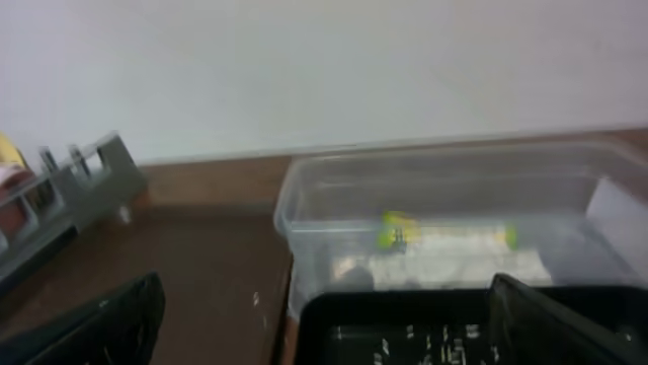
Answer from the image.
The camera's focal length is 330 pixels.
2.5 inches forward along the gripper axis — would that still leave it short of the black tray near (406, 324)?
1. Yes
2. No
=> 1
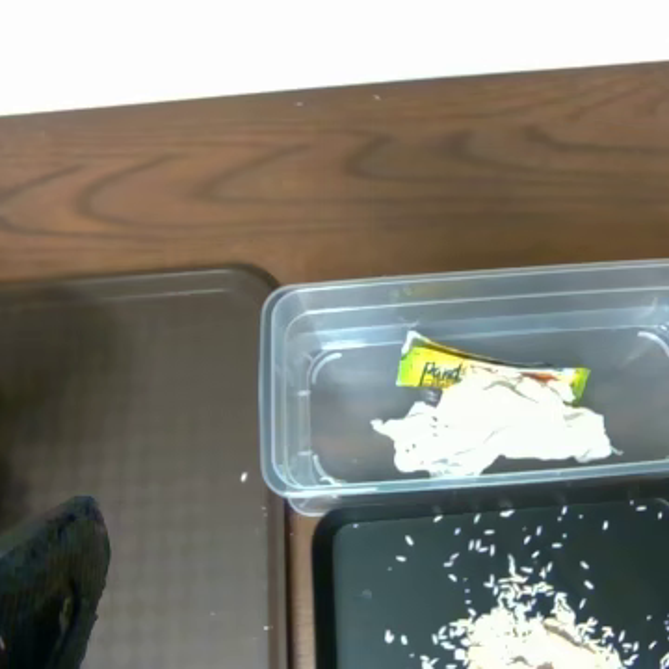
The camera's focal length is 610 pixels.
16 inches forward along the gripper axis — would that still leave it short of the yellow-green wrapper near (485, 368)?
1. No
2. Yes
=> 1
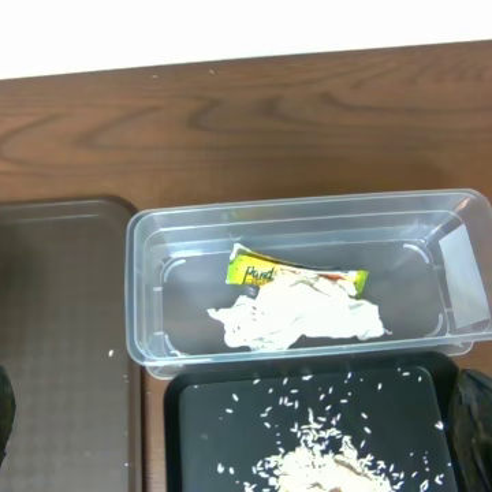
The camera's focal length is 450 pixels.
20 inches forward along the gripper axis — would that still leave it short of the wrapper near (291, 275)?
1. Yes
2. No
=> 2
